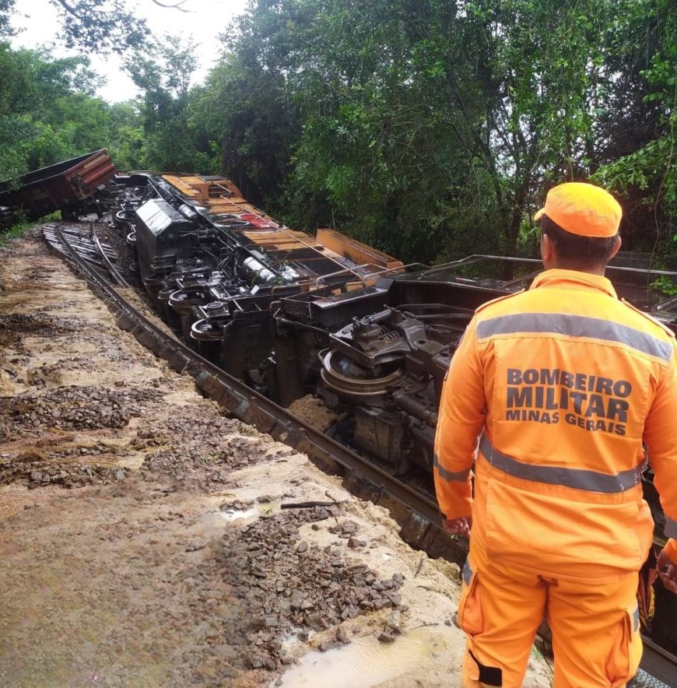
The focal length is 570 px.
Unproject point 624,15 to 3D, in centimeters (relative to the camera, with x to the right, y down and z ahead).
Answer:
(365, -418, 728)

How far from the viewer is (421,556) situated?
306cm

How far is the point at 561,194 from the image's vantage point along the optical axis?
1656 mm

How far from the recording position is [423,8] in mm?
9320

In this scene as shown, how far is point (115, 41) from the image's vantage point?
6891 mm

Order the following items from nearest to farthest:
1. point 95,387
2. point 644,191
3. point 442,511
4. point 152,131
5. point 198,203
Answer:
1. point 442,511
2. point 95,387
3. point 644,191
4. point 198,203
5. point 152,131

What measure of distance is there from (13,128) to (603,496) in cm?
1421

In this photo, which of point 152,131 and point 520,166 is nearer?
point 520,166

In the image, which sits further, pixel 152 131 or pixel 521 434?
pixel 152 131

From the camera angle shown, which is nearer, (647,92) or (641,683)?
(641,683)

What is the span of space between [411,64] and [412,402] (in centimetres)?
693

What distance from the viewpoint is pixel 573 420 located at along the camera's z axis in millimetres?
1588

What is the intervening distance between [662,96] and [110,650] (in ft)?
25.9

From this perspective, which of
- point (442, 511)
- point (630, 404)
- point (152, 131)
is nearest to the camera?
point (630, 404)

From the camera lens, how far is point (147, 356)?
6.60 m

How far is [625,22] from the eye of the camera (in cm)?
724

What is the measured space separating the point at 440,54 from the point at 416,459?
6993mm

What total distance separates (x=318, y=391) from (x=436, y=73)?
5.49 metres

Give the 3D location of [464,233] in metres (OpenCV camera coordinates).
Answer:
(2.29, -2.01, 10.34)

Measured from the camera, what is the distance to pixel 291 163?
15938mm

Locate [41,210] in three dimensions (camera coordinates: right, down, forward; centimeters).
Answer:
(-864, -388, 1659)

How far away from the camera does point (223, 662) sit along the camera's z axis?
225 cm

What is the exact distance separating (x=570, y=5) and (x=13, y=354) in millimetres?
7796
